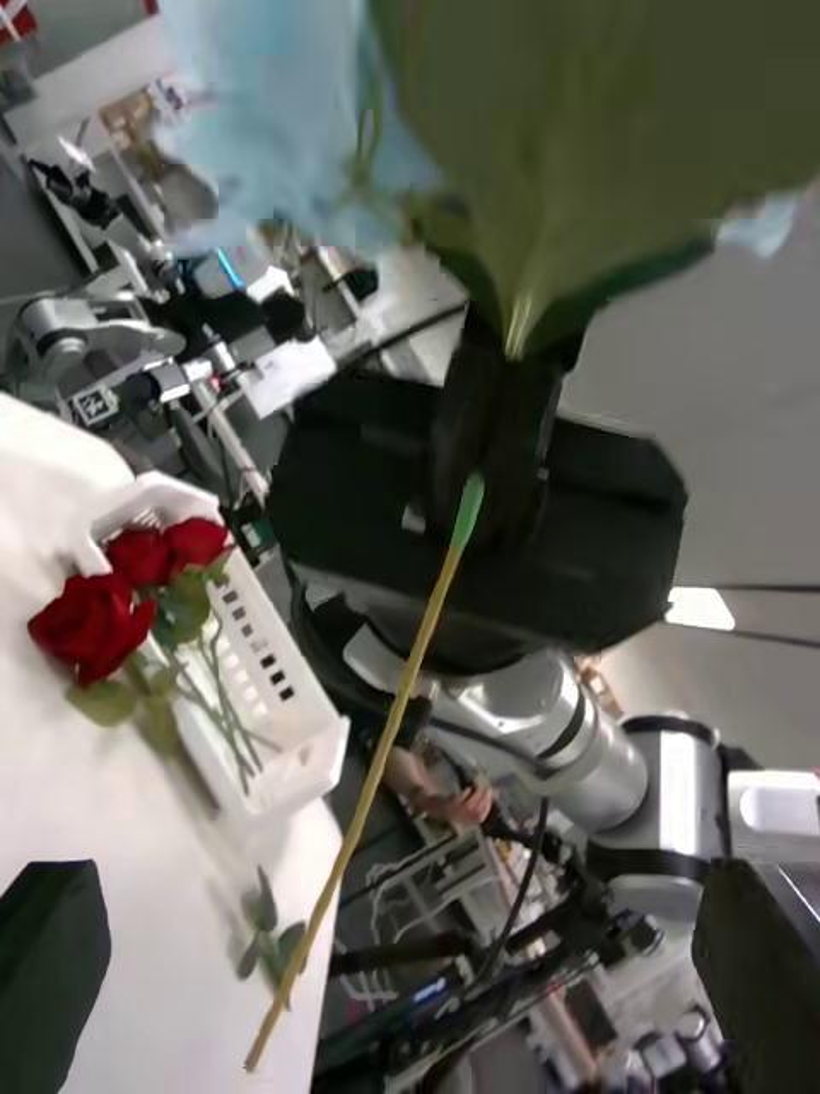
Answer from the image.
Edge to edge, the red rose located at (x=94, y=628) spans 8 centimeters.
